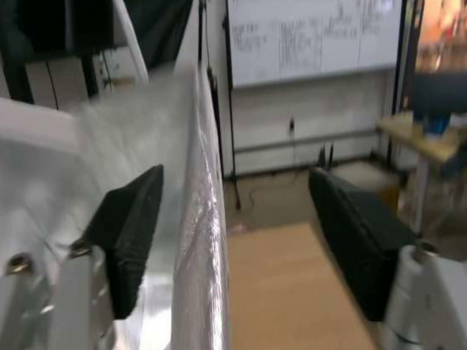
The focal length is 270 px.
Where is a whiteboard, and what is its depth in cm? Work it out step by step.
Pixel: (303, 24)
Edges: (229, 28), (399, 28)
Size in the image = 399 - 229 = 170 px
Physical size ~ 150.1 cm
Depth = focal length * physical size / size in the image = 270 * 150.1 / 170 = 238.4 cm
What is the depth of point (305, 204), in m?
2.430
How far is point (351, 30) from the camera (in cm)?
236.0
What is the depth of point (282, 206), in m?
2.453
